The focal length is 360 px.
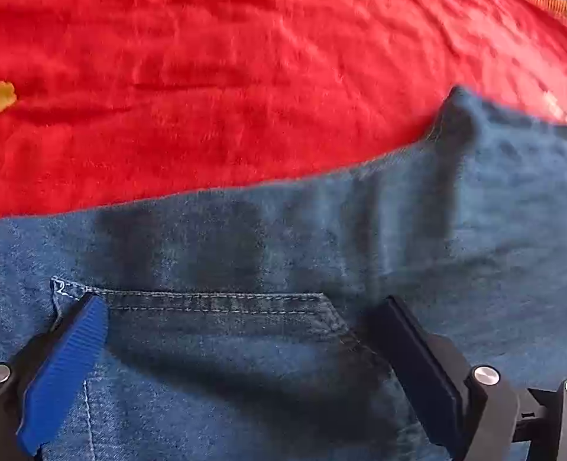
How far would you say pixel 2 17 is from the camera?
0.468 ft

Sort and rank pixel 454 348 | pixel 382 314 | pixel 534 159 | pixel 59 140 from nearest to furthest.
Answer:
pixel 454 348, pixel 382 314, pixel 59 140, pixel 534 159

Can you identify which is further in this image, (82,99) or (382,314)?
(82,99)

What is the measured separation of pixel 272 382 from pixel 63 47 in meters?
0.20

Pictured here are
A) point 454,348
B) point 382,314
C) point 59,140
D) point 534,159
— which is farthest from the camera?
point 534,159

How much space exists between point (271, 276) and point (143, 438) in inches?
2.56

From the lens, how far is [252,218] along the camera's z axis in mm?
119

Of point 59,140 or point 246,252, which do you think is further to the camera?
point 59,140

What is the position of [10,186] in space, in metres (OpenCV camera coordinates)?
(-0.118, -0.017, 0.124)

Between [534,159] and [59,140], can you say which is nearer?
[59,140]

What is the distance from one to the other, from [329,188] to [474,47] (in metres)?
0.21

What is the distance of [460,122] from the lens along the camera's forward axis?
163 mm

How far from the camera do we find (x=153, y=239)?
4.30 inches

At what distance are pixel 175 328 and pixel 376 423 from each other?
0.232 ft

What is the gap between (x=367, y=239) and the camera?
12.5 cm

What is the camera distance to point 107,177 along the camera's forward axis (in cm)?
13.4

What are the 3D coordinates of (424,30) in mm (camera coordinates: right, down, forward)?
(109, -143, 225)

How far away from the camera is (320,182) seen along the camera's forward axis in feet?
0.45

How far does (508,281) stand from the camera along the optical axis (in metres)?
0.13

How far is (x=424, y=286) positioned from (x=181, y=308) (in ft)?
0.27

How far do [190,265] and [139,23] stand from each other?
0.15 metres

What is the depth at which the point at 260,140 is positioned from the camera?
0.15m

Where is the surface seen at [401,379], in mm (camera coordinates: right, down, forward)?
(35, 43, 96)
